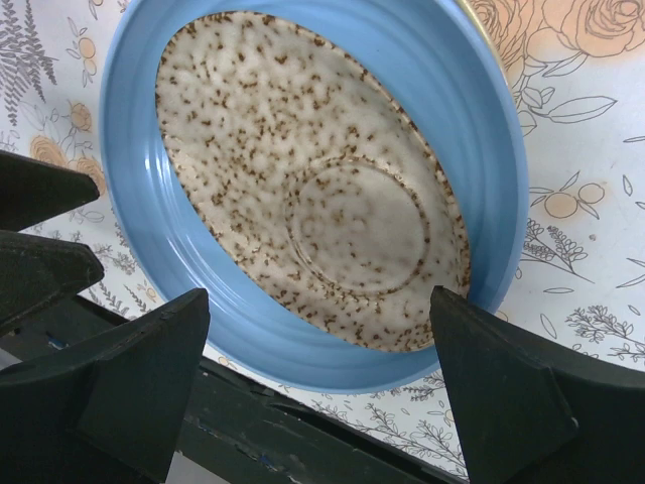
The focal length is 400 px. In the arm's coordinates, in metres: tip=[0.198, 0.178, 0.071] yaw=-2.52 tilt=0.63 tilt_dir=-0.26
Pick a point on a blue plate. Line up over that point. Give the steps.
Blue plate: at (421, 47)
Spot straight below the gripper: (357, 256)
Gap right in the image ≈ 0.022 m
Gap up in the image ≈ 0.086 m
Image right, in the arm's axes = (cos(yaw), sin(yaw)) = (cos(-2.52), sin(-2.52)) = (-0.813, -0.582)
Image up, in the arm's axes = (-sin(yaw), cos(yaw)) = (0.582, -0.813)
Move = gap right × image right + gap up × image up = 0.022 × (-0.813, -0.582) + 0.086 × (0.582, -0.813) = (0.032, -0.083) m
Goal = tip + move = (0.198, 0.178) + (0.032, -0.083) = (0.230, 0.095) m
Distance to move = √(0.032² + (-0.083)²) = 0.089 m
Lined up already (within 0.02 m)? 0.089 ≥ 0.02, so no
